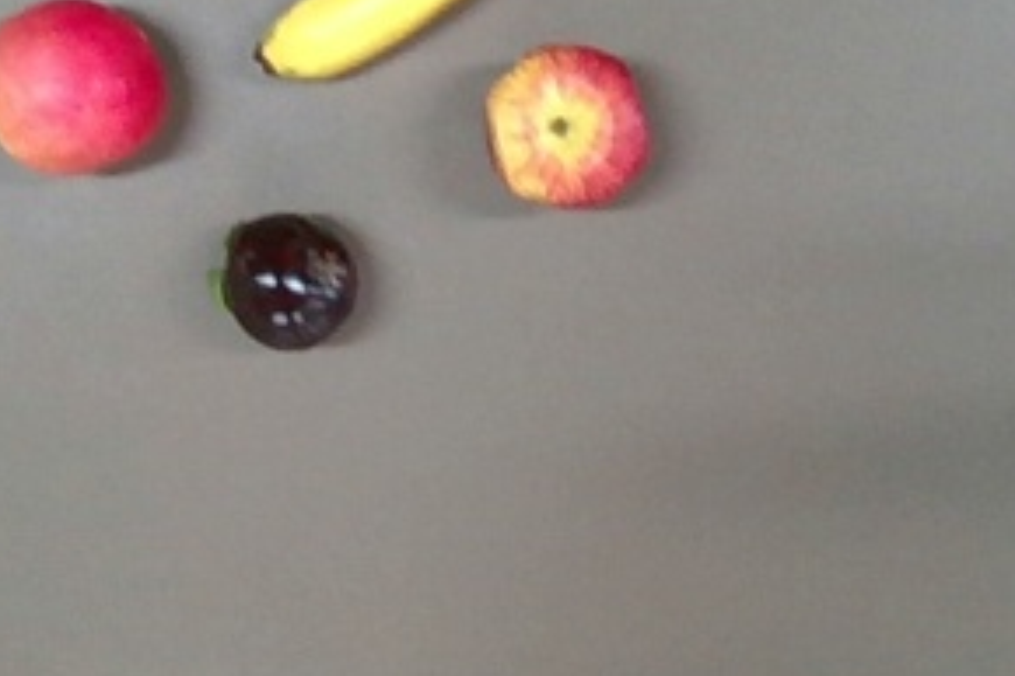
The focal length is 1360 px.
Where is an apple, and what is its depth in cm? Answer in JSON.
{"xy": [572, 134], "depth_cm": 55.8}
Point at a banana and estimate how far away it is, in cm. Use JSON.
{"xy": [355, 19], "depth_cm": 57.8}
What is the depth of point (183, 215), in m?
0.631
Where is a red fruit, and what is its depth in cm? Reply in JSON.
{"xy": [75, 96], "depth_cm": 55.8}
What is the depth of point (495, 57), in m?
0.615
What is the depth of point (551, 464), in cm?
64.1
